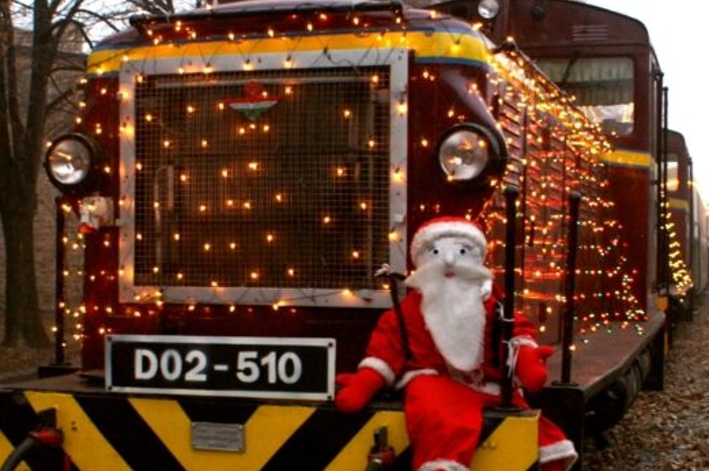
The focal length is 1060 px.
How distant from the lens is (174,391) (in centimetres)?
358

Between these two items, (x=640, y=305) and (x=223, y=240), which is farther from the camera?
(x=640, y=305)

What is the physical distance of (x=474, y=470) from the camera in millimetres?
3329

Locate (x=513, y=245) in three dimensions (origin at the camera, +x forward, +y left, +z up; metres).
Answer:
(3.28, -0.50, -0.03)

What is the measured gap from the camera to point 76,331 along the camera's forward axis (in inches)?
193

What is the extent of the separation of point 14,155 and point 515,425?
43.5 ft

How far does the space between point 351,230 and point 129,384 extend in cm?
109

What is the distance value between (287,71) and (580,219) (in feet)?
9.16

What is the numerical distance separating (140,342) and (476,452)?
1.21m

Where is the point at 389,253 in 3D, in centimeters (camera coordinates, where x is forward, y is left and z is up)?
(412, -14, -7)

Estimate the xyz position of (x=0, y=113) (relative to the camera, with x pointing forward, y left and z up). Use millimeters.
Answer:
(14929, 4900, 1678)

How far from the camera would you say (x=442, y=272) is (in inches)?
139

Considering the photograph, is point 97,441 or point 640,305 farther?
point 640,305

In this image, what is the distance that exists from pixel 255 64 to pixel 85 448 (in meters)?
1.64

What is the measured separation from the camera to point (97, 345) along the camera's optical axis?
4.56 meters

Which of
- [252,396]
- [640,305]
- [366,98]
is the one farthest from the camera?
[640,305]

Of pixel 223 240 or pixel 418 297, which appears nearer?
pixel 418 297

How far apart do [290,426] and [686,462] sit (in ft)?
15.9

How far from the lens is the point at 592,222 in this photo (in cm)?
699

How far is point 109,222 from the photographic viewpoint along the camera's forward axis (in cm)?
450

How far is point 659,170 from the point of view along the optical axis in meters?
8.24

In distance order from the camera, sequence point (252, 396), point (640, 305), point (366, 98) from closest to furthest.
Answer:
point (252, 396), point (366, 98), point (640, 305)

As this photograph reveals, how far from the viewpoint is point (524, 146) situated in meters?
5.12
